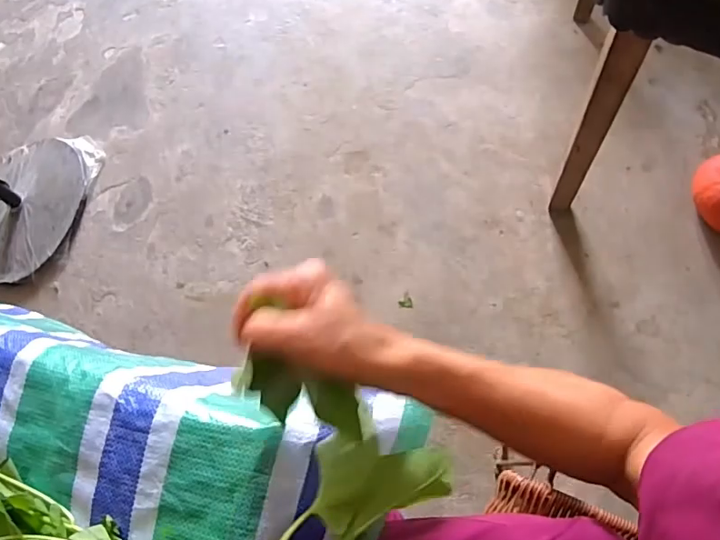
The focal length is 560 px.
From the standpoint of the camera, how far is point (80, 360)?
494mm

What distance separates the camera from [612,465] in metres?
0.325

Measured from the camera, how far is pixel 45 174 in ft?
4.152

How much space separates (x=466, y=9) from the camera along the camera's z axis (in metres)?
1.347

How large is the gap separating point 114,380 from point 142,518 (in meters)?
0.129

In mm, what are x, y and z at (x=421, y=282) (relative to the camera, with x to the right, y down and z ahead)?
(122, 25, 1094)

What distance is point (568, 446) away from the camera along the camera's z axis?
1.084 ft

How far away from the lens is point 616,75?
2.219ft

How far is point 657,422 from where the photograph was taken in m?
0.329

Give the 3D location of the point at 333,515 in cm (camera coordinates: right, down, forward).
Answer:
(-2.1, 16.3, 34.9)

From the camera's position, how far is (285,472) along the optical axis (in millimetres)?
434

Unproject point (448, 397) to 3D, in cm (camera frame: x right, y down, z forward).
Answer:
(5.6, 8.1, 34.4)

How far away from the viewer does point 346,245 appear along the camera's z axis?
3.702ft
